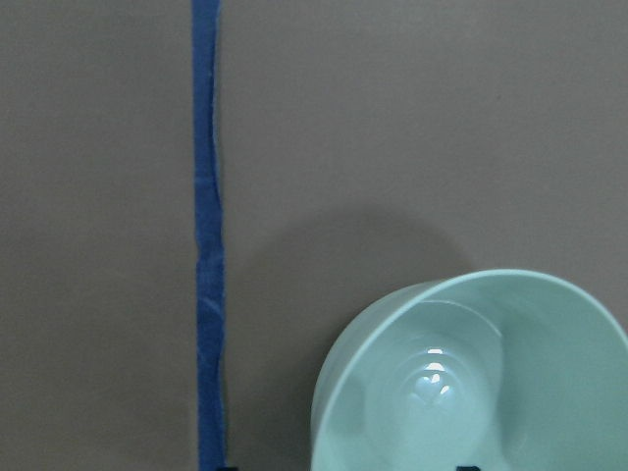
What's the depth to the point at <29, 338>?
16.1 cm
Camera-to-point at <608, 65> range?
20.6 cm
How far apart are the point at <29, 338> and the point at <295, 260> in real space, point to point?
9.9 cm
